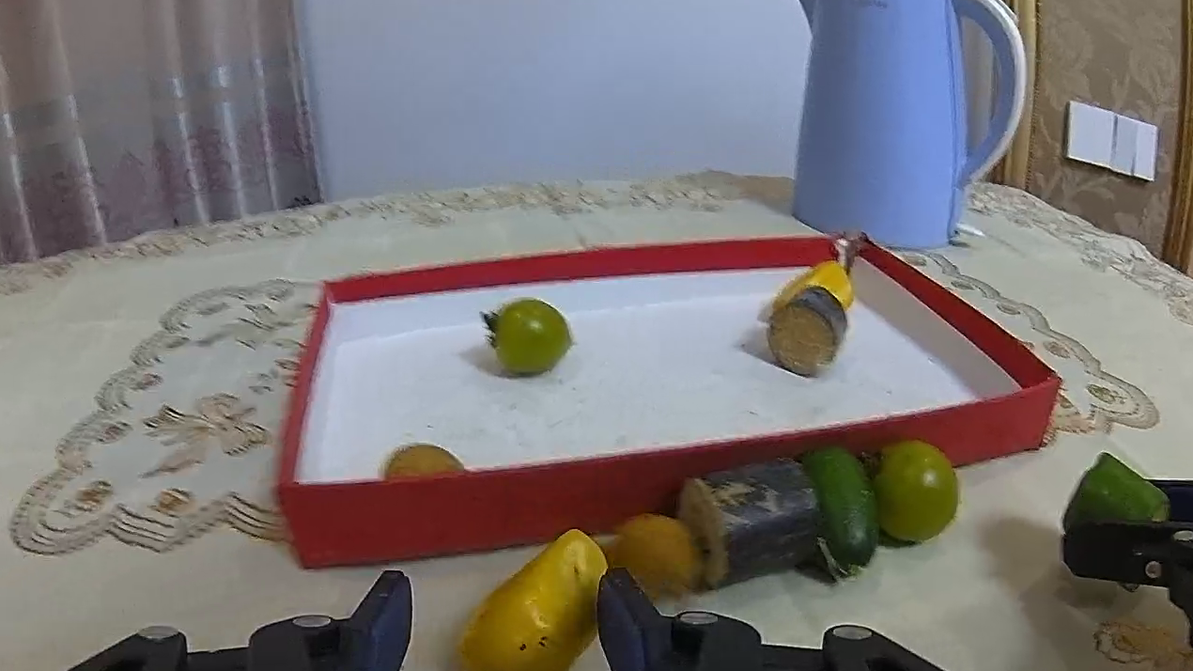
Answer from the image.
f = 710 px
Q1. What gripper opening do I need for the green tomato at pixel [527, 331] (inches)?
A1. 1.4 in

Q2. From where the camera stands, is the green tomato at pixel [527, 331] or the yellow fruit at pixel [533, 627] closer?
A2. the yellow fruit

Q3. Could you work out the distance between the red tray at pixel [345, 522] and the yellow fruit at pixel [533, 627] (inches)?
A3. 3.3 in

